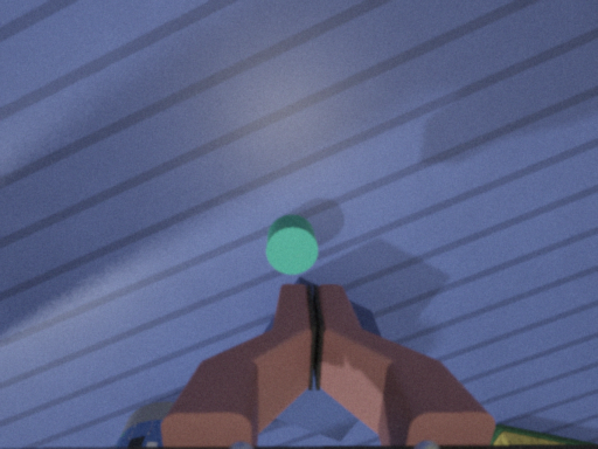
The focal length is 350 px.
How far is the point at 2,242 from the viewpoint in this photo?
20.3 cm

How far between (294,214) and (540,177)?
146mm

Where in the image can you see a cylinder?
(291, 244)

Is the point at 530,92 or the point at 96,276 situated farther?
the point at 96,276

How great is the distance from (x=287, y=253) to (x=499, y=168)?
0.13 metres

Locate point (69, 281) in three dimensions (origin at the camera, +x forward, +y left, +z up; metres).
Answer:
(0.214, 0.142, -0.035)

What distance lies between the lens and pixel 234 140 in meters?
0.19

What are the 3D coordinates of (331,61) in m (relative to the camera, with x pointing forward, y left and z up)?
(0.176, -0.016, 0.083)

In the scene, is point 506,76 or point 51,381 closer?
point 506,76

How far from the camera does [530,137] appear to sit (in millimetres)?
195

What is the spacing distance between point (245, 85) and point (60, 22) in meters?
0.09

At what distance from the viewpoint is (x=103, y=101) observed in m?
0.18

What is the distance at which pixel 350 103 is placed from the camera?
0.603ft

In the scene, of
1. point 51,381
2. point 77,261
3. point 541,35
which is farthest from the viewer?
point 51,381

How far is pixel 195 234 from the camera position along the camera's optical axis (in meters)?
0.21

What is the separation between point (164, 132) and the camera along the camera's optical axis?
0.606 feet

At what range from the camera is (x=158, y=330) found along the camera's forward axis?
0.23 metres

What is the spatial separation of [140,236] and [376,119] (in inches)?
5.96
